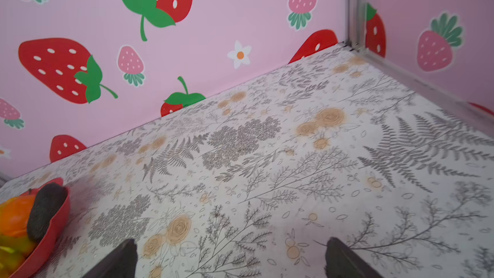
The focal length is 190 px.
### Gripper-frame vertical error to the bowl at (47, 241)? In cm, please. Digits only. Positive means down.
18.3

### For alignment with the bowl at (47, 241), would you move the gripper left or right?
left

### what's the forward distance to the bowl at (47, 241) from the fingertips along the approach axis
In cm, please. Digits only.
14.5

